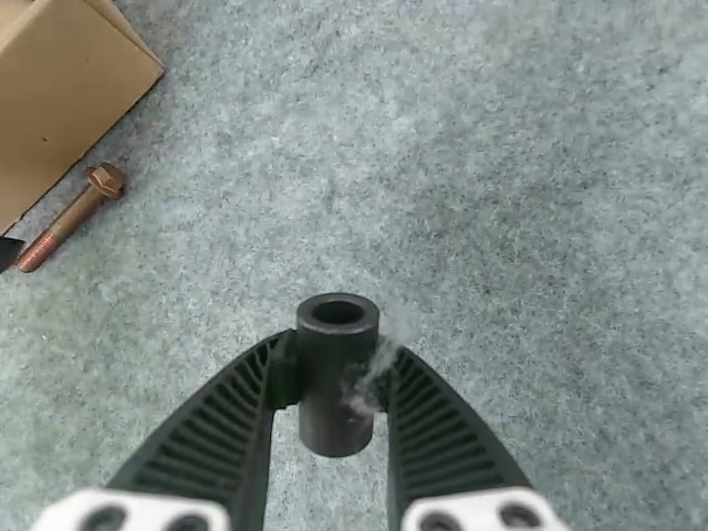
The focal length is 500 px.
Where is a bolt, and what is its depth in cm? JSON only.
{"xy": [69, 216], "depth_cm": 25.3}
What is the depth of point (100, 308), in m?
0.25
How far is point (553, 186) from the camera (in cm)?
20.2
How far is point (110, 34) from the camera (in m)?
0.23
